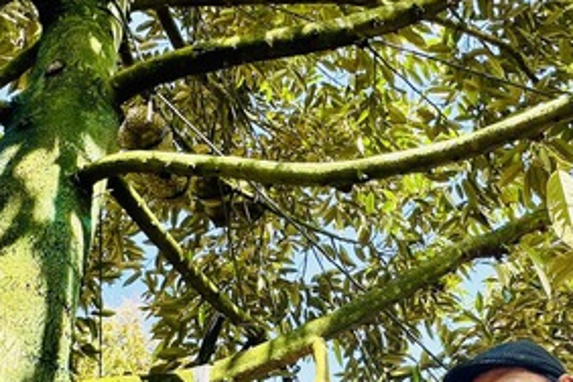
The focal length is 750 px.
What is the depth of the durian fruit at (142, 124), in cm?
282.4
